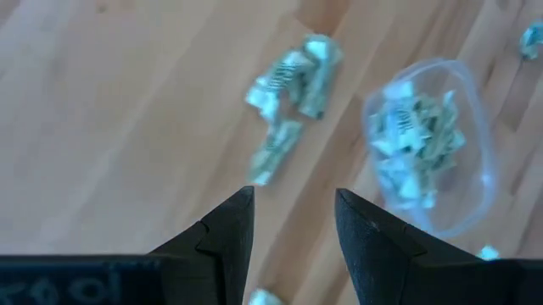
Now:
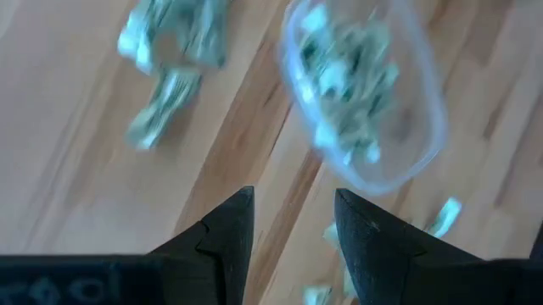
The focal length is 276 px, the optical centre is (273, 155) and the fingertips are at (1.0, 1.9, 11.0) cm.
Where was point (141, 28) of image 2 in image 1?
[270, 87]
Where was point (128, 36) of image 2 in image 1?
[257, 91]
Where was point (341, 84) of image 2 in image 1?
[417, 144]
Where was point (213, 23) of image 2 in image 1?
[321, 87]
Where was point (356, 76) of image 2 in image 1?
[430, 138]
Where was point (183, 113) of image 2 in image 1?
[288, 156]
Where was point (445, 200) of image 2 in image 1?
[483, 246]
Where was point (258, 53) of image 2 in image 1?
[347, 109]
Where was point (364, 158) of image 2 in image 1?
[422, 203]
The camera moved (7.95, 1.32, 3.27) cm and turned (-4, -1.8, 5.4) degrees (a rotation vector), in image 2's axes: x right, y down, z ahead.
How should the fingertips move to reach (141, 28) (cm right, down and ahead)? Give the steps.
Match in image 1: (270, 87)
Lens distortion: small
Corrected for the turn = (270, 87) rotated by (4, 1.8, -5.4) degrees = (271, 66)
Shift in x = 271 - 141 = 130 px
Pixels from centre = 271 - 273 = -2 px
Depth = (focal length * move right - pixels from centre * move ahead) / shift = (276 * 7.95 - (-2) * 3.27) / 130 = (2194.2 - (-6.54)) / 130 = 2200.74 / 130 = 16.9 cm
Right of the camera ~ -8.2 cm
Down from the camera ~ -7.9 cm
Offset = (right, down, depth) - fingertips = (-8.2, -7.9, 16.9) - (1.0, 1.9, 11.0) = (-9.2, -9.8, 5.9) cm
Is that point where the fingertips would close? no
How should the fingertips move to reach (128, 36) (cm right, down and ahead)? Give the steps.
Match in image 1: (257, 91)
Lens distortion: small
Corrected for the turn = (257, 91) rotated by (4, 1.8, -5.4) degrees = (258, 72)
Shift in x = 258 - 128 = 130 px
Pixels from centre = 258 - 273 = -15 px
Depth = (focal length * move right - pixels from centre * move ahead) / shift = (276 * 7.95 - (-15) * 3.27) / 130 = (2194.2 - (-49.05)) / 130 = 2243.25 / 130 = 17.3 cm
Right of the camera ~ -9.3 cm
Down from the camera ~ -7.5 cm
Offset = (right, down, depth) - fingertips = (-9.3, -7.5, 17.3) - (1.0, 1.9, 11.0) = (-10.3, -9.4, 6.3) cm
Is that point where the fingertips would close? no
